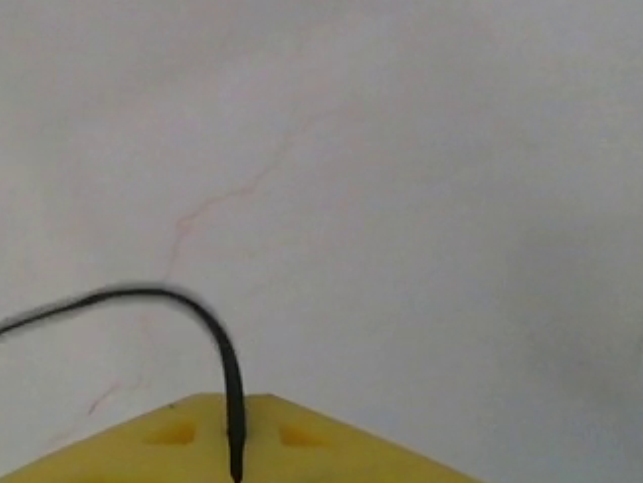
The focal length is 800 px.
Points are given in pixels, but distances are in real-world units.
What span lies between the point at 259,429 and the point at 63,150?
0.147 meters

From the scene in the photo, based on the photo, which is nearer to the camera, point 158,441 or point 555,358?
point 158,441

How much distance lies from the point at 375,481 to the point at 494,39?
108 mm

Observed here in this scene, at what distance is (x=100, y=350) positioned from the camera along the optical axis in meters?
0.211

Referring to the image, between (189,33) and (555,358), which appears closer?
(555,358)

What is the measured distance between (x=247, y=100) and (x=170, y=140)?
24mm

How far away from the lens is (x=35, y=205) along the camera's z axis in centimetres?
21.5

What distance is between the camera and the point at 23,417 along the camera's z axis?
0.226 m

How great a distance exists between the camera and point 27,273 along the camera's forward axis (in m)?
0.219

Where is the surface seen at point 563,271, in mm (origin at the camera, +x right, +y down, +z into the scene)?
(46, 5, 160)

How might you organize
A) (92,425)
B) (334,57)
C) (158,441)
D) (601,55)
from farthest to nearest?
(92,425) → (334,57) → (601,55) → (158,441)

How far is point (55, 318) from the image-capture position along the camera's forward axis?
0.216 metres

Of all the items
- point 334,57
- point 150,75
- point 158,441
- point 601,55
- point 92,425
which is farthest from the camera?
point 92,425

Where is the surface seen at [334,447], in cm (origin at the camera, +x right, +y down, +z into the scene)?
(0.1, 2.0, 8.1)

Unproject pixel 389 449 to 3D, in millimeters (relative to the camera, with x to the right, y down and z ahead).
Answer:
(6, 20, 81)

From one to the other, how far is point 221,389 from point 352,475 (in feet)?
0.409

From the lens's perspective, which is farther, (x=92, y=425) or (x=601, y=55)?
(x=92, y=425)

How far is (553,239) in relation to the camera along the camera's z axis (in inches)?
6.29

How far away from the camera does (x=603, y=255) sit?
0.156 m

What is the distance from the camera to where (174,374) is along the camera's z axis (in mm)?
202

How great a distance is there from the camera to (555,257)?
0.525 ft

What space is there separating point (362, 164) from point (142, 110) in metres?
0.061

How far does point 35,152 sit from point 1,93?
0.021 m
